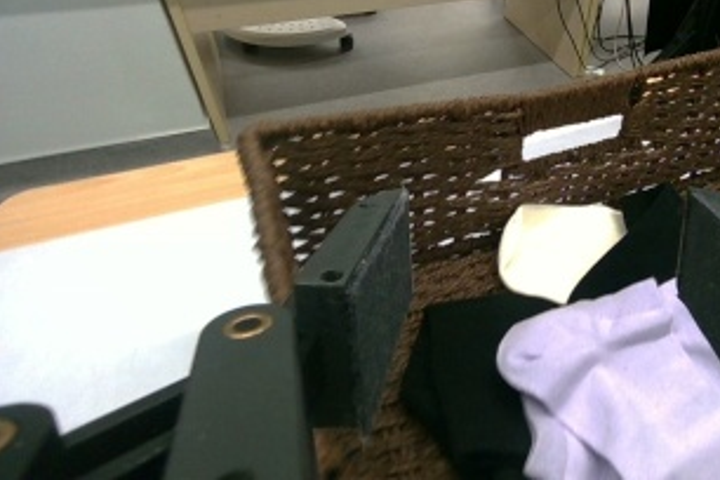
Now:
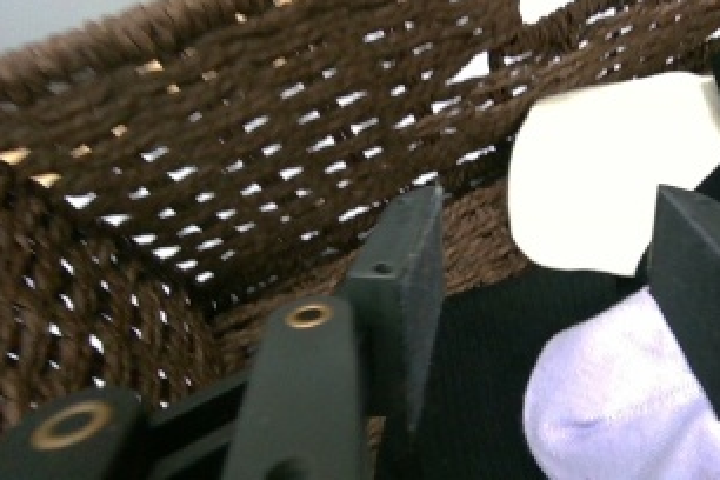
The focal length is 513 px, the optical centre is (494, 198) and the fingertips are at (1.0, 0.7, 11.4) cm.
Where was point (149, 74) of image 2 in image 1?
[352, 139]
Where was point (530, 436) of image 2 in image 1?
[500, 363]
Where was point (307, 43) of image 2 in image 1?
[421, 142]
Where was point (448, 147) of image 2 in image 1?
[467, 220]
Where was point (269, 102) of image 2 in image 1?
[393, 167]
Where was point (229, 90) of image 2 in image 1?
[379, 156]
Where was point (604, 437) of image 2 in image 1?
[542, 362]
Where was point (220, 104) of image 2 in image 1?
[372, 162]
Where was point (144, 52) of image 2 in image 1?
[359, 129]
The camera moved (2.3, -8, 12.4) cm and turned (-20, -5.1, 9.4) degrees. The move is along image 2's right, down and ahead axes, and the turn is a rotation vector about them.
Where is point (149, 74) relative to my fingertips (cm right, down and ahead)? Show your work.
Match in image 1: (352, 139)
Lens distortion: small
Without the rotation = (352, 139) rotated by (20, 5.1, -9.4) degrees = (365, -30)
Disparity in x = 365 − 149 = 216 px
Pixels from centre = 365 − 494 = -129 px
Depth = (focal length × move right − pixels from centre × move ahead) ÷ disparity = (513 × 2.3 − (-129) × 12.4) ÷ 216 = (1179.9 − (-1599.6)) ÷ 216 = 2779.5 ÷ 216 = 12.9 cm
Right of the camera = (x − centre x) × depth ÷ focal length = (149 − 494) × 12.9 ÷ 513 = -8.7 cm
Down from the camera = (y − centre y) × depth ÷ focal length = (74 − 198) × 12.9 ÷ 513 = -3.1 cm
From the fingertips = (right, down, depth) − fingertips = (-8.7, -3.1, 12.9) − (1.0, 0.7, 11.4) = (-9.7, -3.8, 1.5) cm
Between the fingers? no
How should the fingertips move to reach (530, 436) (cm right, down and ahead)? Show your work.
Match in image 1: (500, 363)
Lens distortion: small
Without the rotation = (500, 363) rotated by (20, 5.1, -9.4) degrees = (556, 173)
Disparity in y = 173 − 436 = -263 px
Pixels from centre = 173 − 198 = -25 px
Depth = (focal length × move down − pixels from centre × move ahead) ÷ disparity = (513 × (-8) − (-25) × 12.4) ÷ (-263) = (-4104 − (-310)) ÷ (-263) = -3794 ÷ (-263) = 14.4 cm
Right of the camera = (x − centre x) × depth ÷ focal length = (530 − 494) × 14.4 ÷ 513 = 1.0 cm
Down from the camera = (y − centre y) × depth ÷ focal length = (436 − 198) × 14.4 ÷ 513 = 6.7 cm
From the fingertips = (right, down, depth) − fingertips = (1.0, 6.7, 14.4) − (1.0, 0.7, 11.4) = (0.0, 6.0, 3.0) cm
Between the fingers? no
